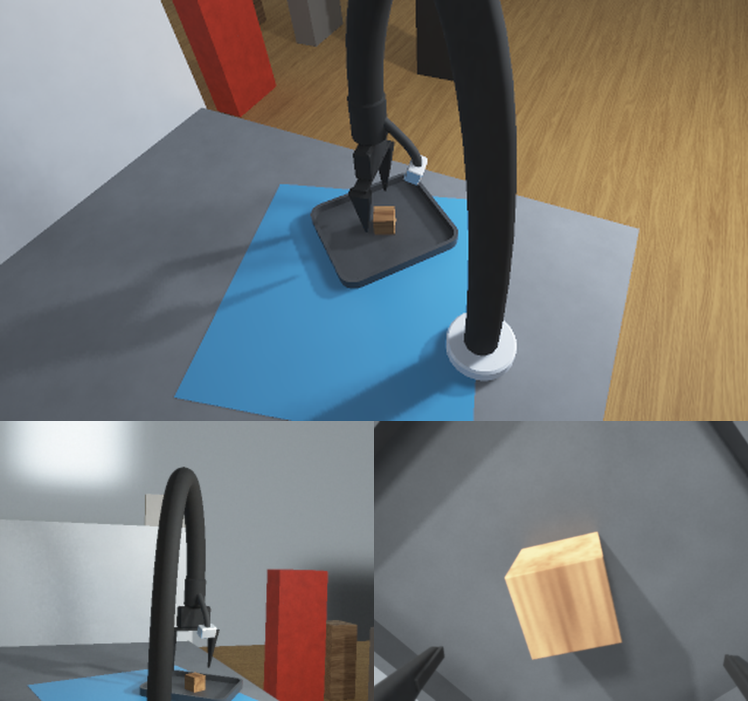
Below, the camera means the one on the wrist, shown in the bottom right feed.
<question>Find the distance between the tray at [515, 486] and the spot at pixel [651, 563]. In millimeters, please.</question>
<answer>68</answer>
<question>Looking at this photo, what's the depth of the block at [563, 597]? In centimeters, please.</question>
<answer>10.8</answer>
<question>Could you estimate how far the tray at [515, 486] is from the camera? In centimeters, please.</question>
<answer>13.0</answer>
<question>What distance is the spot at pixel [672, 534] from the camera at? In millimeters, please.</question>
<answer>133</answer>
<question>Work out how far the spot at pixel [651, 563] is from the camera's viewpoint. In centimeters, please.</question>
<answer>13.8</answer>
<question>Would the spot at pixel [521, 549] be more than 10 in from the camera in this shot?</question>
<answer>no</answer>
